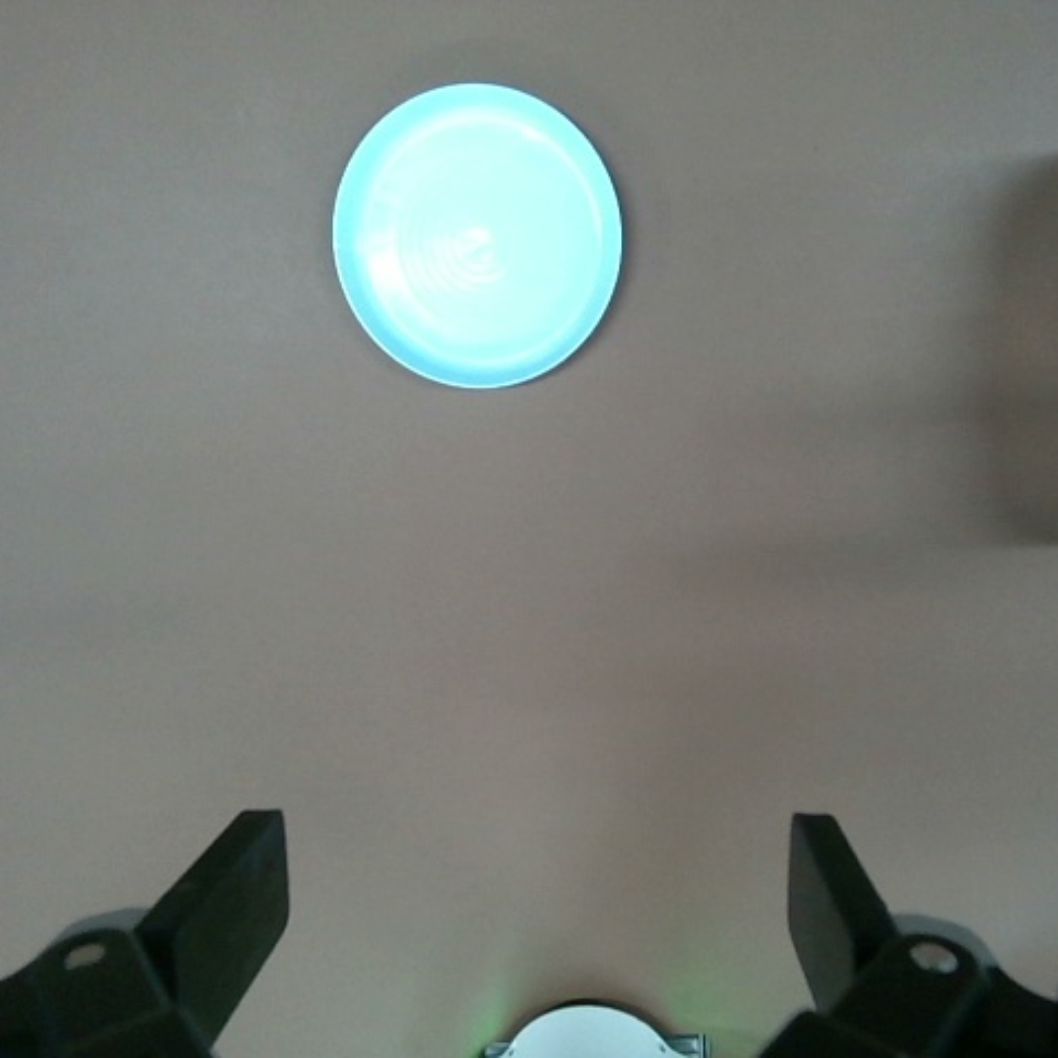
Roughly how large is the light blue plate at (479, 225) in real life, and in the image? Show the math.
Actual size: about 18.5 cm
Opposite edges: (477, 84), (477, 386)
Size in pixels = 386 - 84 = 302 px
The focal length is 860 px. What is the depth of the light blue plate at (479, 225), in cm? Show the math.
Distance from the camera = focal length * actual size / size in pixels = 860 * 18.5 / 302 = 52.7 cm
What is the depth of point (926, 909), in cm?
67.8
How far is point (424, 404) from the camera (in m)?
0.587
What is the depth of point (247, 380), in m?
0.586
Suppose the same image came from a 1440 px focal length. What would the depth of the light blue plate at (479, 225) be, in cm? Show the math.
Distance from the camera = focal length * actual size / size in pixels = 1440 * 18.5 / 302 = 88.2 cm
